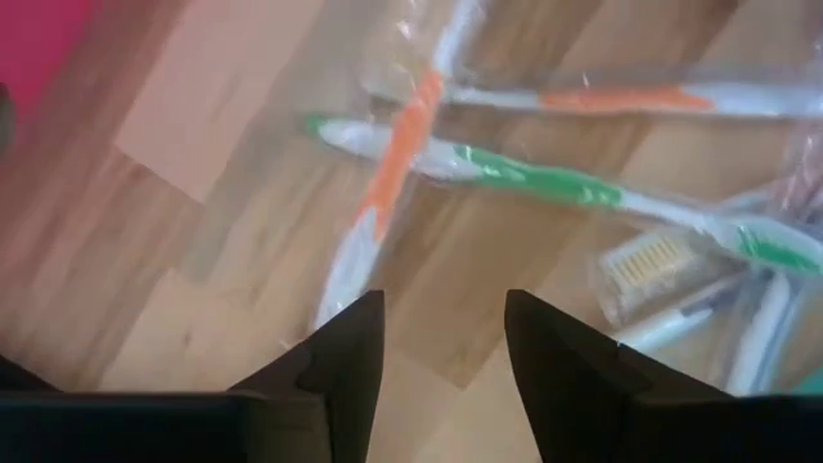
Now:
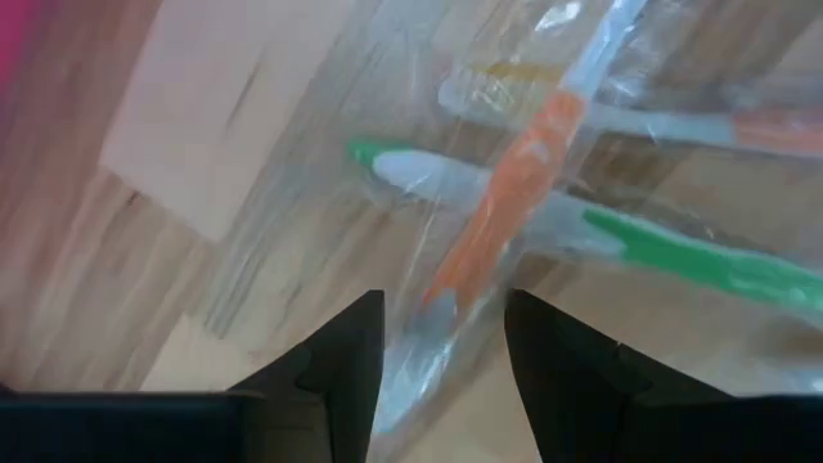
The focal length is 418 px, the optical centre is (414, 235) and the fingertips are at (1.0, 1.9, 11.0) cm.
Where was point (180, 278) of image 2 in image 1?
[170, 235]
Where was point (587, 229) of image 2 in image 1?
[458, 162]
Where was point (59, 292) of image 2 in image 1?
[62, 257]
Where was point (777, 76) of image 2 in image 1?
[565, 66]
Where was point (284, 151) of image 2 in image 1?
[256, 127]
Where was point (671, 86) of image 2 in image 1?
[503, 75]
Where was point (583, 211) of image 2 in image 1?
[455, 150]
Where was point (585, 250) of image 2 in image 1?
[460, 176]
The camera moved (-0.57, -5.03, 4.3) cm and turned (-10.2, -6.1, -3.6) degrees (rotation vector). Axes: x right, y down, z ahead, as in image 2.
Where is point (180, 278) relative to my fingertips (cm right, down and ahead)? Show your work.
Same point in image 1: (170, 235)
Lens distortion: small
Without the rotation = (170, 235) rotated by (10.2, 6.1, 3.6) degrees = (225, 148)
Disparity in y = 148 − 278 = -130 px
Pixels from centre = 148 − 235 = -87 px
Depth = (focal length × move down − pixels from centre × move ahead) ÷ disparity = (418 × (-5.03) − (-87) × 4.3) ÷ (-130) = (-2102.54 − (-374.1)) ÷ (-130) = -1728.44 ÷ (-130) = 13.3 cm
Right of the camera = (x − centre x) × depth ÷ focal length = (180 − 414) × 13.3 ÷ 418 = -7.4 cm
Down from the camera = (y − centre y) × depth ÷ focal length = (278 − 235) × 13.3 ÷ 418 = 1.4 cm
Offset = (right, down, depth) − fingertips = (-7.4, 1.4, 13.3) − (1.0, 1.9, 11.0) = (-8.4, -0.5, 2.3) cm
If I closed now, would that point be between the fingertips? no
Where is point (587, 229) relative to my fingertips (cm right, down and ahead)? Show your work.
Same point in image 1: (458, 162)
Lens distortion: small
Without the rotation = (458, 162) rotated by (10.2, 6.1, 3.6) degrees = (514, 84)
Disparity in y = 84 − 229 = -145 px
Pixels from centre = 84 − 235 = -151 px
Depth = (focal length × move down − pixels from centre × move ahead) ÷ disparity = (418 × (-5.03) − (-151) × 4.3) ÷ (-145) = (-2102.54 − (-649.3)) ÷ (-145) = -1453.24 ÷ (-145) = 10.0 cm
Right of the camera = (x − centre x) × depth ÷ focal length = (587 − 414) × 10.0 ÷ 418 = 4.1 cm
Down from the camera = (y − centre y) × depth ÷ focal length = (229 − 235) × 10.0 ÷ 418 = -0.1 cm
Offset = (right, down, depth) − fingertips = (4.1, -0.1, 10.0) − (1.0, 1.9, 11.0) = (3.1, -2.0, -1.0) cm
If I closed now, would that point be between the fingertips? no
